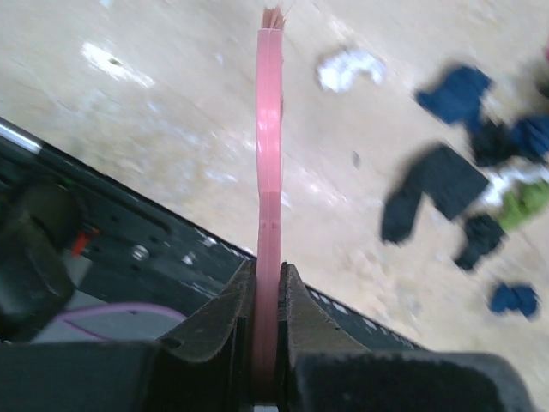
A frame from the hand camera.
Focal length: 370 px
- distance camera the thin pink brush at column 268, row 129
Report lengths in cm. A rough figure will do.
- The thin pink brush at column 268, row 129 sits about 14 centimetres away.
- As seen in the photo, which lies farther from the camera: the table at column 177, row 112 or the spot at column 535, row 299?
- The more distant is the spot at column 535, row 299.
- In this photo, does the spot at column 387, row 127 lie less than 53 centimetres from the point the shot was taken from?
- yes
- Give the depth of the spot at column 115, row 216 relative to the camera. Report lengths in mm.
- Its depth is about 348 millimetres.
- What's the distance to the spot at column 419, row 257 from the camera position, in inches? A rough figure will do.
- Roughly 15 inches.
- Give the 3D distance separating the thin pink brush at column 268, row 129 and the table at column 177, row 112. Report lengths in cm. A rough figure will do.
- 19 centimetres or so.
